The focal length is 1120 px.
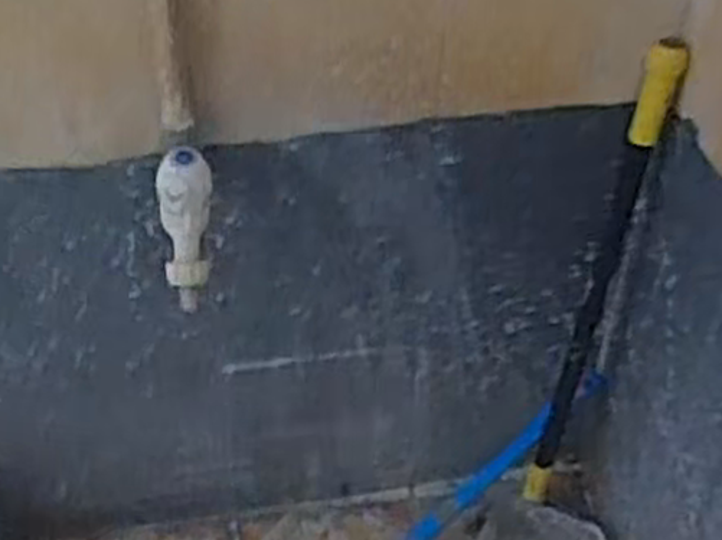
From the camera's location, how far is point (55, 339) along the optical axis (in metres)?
1.004

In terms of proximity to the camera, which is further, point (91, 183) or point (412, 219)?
point (412, 219)

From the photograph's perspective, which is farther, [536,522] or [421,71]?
[536,522]

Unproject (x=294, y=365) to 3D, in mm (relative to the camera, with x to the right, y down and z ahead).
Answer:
(-64, 92, 1074)

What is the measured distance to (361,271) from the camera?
1019mm

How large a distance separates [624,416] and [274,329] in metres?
0.359

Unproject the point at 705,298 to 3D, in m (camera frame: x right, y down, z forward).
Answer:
(0.275, 0.026, 0.928)

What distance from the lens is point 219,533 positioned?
1.179 m

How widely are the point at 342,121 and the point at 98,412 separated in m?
0.386

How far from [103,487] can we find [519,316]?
460 millimetres

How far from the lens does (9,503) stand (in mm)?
1124

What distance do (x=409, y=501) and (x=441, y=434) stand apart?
0.319 ft

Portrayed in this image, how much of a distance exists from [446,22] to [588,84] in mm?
145

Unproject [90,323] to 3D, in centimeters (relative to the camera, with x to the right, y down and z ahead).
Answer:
(-24.6, 4.8, 99.8)

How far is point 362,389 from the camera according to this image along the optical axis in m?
1.119

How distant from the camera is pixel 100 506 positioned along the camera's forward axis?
3.767 feet

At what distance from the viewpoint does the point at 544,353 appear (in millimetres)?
1127

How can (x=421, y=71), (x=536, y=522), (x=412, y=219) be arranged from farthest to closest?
(x=536, y=522)
(x=412, y=219)
(x=421, y=71)

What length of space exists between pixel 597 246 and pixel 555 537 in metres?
0.317

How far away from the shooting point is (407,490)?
3.992ft

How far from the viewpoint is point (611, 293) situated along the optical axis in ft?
3.518

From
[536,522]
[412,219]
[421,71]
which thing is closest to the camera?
[421,71]

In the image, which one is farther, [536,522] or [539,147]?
[536,522]
